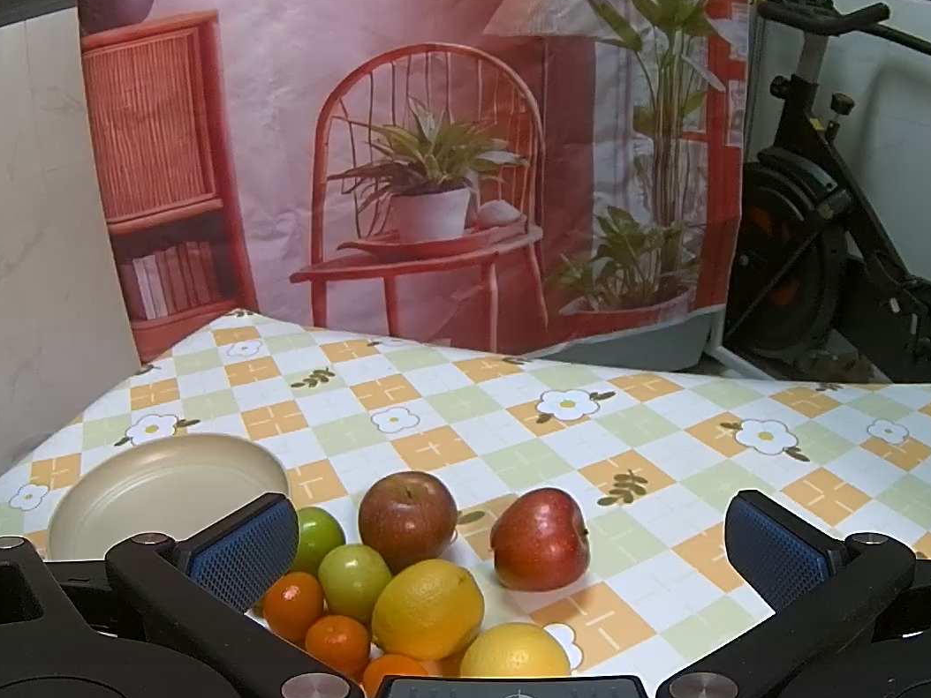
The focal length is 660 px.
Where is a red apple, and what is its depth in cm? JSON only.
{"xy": [539, 536], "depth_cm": 36.9}
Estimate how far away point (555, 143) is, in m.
1.15
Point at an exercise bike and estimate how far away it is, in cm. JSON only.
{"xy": [798, 285], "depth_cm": 141.0}
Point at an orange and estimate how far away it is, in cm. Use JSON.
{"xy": [337, 639], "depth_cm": 32.9}
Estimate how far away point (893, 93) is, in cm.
131.8
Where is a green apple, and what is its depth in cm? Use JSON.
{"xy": [352, 575], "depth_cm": 35.6}
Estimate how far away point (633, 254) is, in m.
1.33
